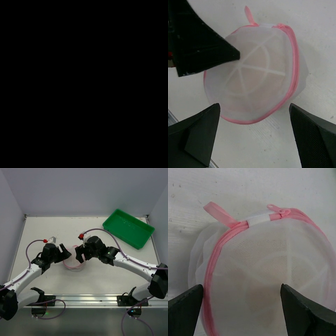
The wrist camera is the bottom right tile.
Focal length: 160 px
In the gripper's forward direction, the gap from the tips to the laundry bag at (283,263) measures 2.0cm.
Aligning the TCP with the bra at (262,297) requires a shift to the right.
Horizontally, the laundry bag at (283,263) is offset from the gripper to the right.
